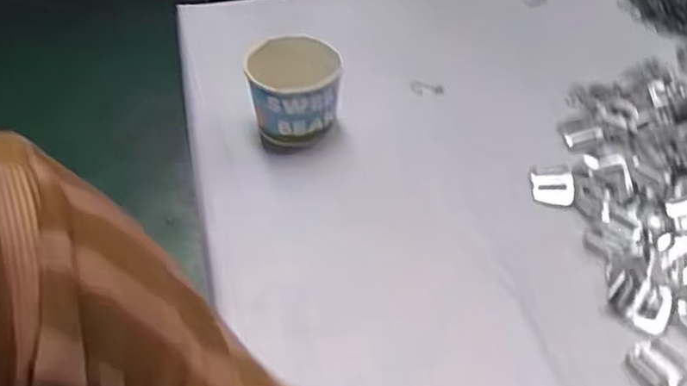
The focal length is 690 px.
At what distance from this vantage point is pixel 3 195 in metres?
0.188

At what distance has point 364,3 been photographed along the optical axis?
2.948 feet

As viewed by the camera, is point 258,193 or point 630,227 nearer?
point 630,227

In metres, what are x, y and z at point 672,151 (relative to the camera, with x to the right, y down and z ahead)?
(0.300, -0.038, 0.627)

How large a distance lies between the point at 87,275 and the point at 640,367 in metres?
0.435

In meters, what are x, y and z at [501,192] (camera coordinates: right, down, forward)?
(0.150, -0.001, 0.654)

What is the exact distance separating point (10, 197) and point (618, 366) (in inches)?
17.70

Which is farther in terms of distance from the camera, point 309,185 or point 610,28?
point 610,28

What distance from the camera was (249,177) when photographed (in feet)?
2.515

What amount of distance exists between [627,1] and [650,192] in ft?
1.158

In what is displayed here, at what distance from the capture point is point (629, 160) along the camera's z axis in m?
0.631

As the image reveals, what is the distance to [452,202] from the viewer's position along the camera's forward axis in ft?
2.233

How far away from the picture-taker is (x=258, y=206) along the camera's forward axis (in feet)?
2.477

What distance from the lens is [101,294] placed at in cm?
20.0

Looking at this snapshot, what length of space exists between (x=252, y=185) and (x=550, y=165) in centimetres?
32.1

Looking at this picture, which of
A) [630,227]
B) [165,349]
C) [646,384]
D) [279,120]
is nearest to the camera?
[165,349]

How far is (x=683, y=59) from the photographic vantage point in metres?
0.771

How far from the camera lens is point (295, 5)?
2.935 ft

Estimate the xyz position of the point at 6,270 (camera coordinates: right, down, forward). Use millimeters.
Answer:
(-90, 20, 184)

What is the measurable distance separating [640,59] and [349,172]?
371 mm

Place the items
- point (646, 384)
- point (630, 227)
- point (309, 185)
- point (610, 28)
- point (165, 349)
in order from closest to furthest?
point (165, 349) → point (646, 384) → point (630, 227) → point (309, 185) → point (610, 28)

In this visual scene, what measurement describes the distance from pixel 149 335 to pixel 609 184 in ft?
1.663
